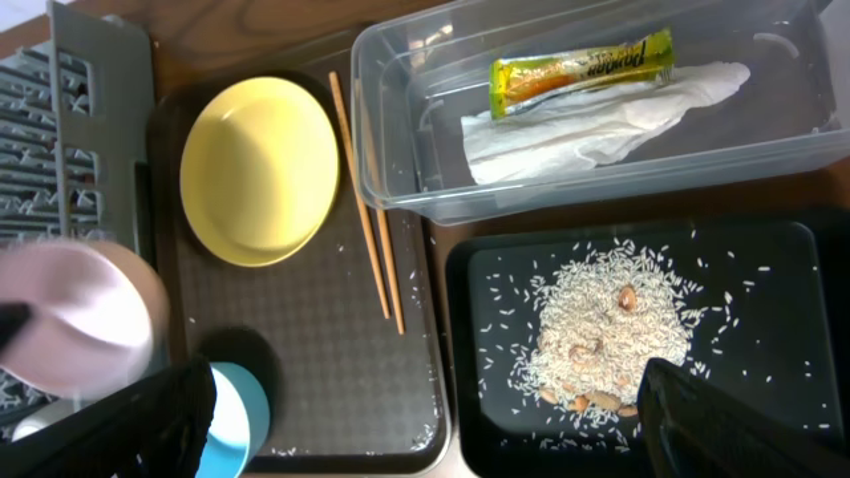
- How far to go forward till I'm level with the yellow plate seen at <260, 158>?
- About 36.0 cm.
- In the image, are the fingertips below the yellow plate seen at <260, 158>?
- Yes.
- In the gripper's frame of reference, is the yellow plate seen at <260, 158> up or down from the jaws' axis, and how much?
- Down: 3.9 cm.
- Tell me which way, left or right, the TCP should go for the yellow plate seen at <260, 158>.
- Left.
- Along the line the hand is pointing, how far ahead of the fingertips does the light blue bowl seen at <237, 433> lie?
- About 24.0 cm.
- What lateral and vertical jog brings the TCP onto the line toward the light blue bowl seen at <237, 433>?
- Left: 18.9 cm, then down: 29.1 cm.
